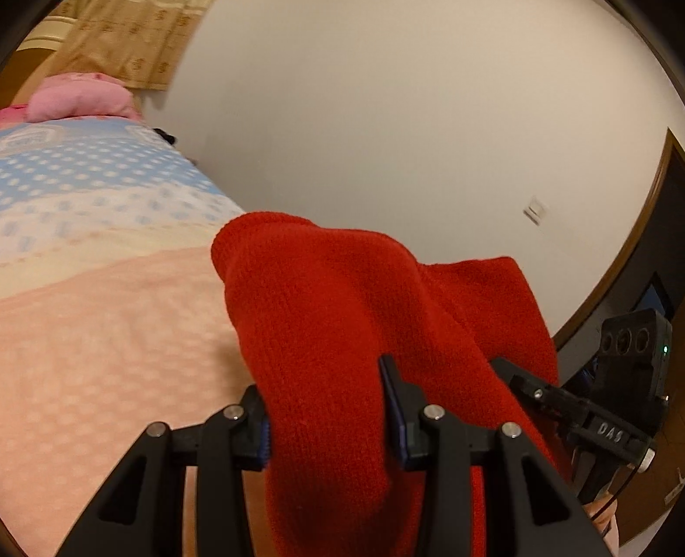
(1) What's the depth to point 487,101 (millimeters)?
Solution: 893
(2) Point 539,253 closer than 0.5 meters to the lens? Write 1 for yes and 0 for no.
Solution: 0
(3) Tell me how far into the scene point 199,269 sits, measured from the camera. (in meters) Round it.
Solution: 0.33
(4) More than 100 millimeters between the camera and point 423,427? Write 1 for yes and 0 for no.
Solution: 0
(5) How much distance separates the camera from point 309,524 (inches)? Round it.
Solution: 2
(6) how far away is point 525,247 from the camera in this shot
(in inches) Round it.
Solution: 39
